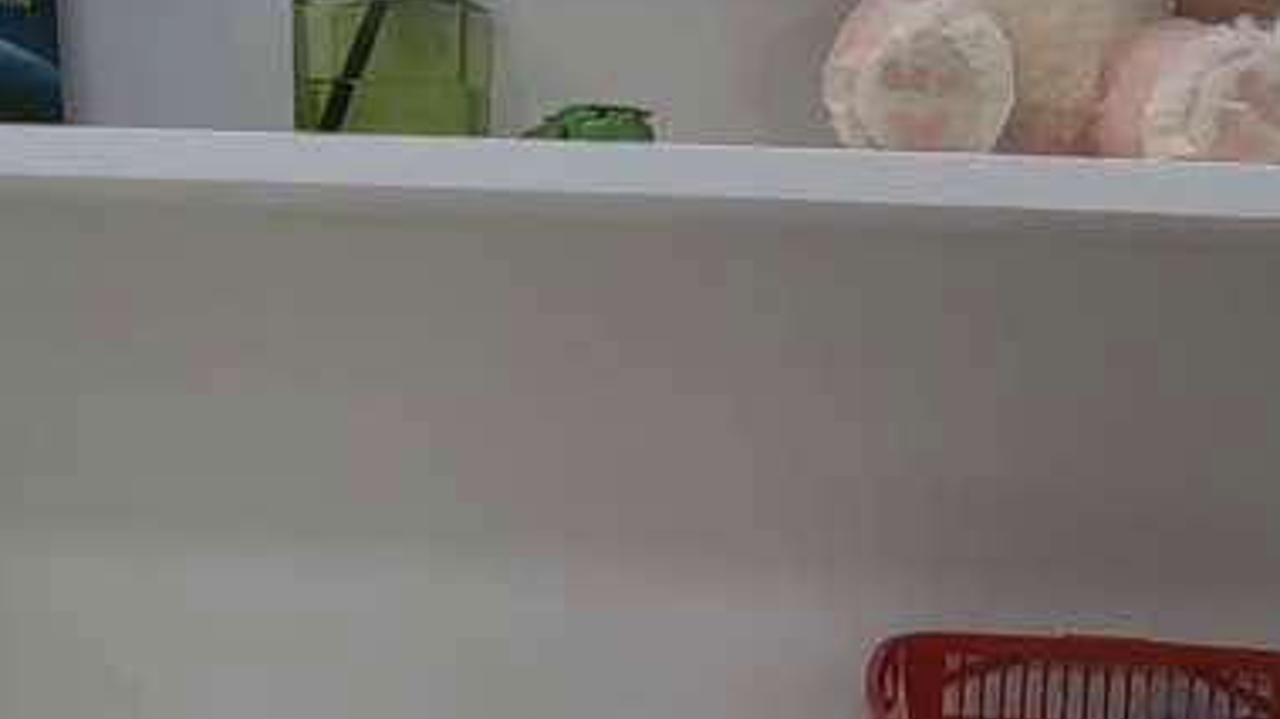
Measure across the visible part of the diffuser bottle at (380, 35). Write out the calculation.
True size ≈ 9.7 cm
Edges: (295, 35), (491, 35)
Apparent size = 491 - 295 = 196 px
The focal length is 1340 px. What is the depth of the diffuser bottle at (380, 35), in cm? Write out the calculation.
Depth = focal length · true size / apparent size = 1340 · 9.7 / 196 = 66.3 cm
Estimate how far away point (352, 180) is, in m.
0.479
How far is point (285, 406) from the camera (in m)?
0.736
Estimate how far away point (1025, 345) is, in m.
0.701
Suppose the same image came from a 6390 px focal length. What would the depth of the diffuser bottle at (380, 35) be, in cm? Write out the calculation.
Depth = focal length · true size / apparent size = 6390 · 9.7 / 196 = 316.2 cm
